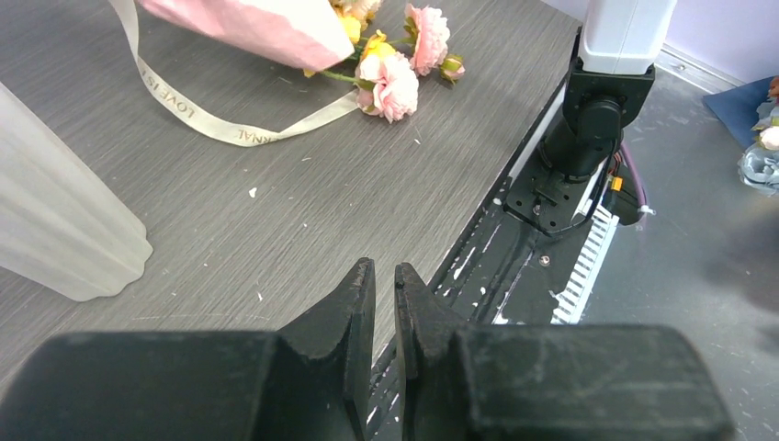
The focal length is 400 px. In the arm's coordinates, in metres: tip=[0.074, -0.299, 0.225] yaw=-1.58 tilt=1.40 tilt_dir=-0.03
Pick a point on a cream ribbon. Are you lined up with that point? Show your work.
Cream ribbon: at (242, 135)
Spot straight below the gripper: (348, 368)
Error right in the picture ≈ -0.123 m
Error up in the picture ≈ 0.227 m
Picture right, in the arm's axes = (cos(yaw), sin(yaw)) = (cos(-1.58), sin(-1.58)) = (-0.009, -1.000)
Picture up, in the arm's axes = (-sin(yaw), cos(yaw)) = (1.000, -0.009)
Move = error right × picture right + error up × picture up = -0.123 × (-0.009, -1.000) + 0.227 × (1.000, -0.009) = (0.228, 0.121) m
Goal = tip + move = (0.074, -0.299) + (0.228, 0.121) = (0.302, -0.178) m
Distance to move = √(0.228² + 0.121²) = 0.258 m
Lined up (within 0.02 m)? 0.258 ≥ 0.02, so no
